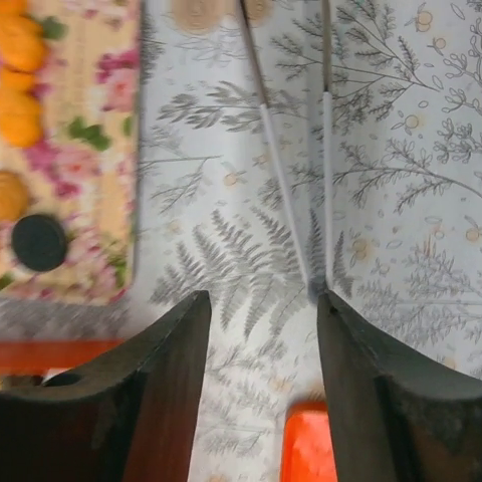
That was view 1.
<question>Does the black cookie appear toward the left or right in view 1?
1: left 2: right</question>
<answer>1</answer>
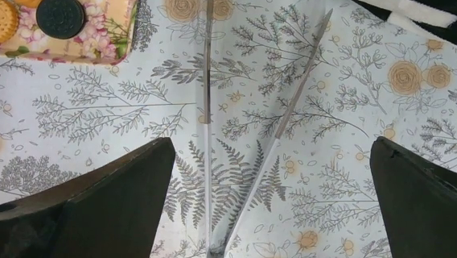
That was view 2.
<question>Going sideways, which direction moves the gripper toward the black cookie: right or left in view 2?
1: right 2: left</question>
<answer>2</answer>
